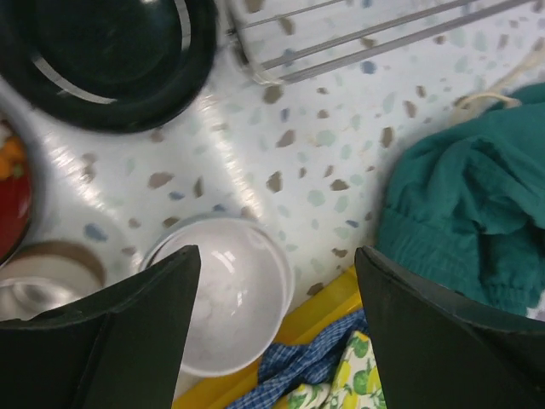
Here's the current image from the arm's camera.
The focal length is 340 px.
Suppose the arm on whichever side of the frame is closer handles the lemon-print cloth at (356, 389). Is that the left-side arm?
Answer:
No.
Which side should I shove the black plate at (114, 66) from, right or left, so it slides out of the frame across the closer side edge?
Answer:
Right.
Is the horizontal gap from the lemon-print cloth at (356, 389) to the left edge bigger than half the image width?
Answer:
Yes.
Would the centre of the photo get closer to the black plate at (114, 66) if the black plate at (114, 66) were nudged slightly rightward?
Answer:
Yes.
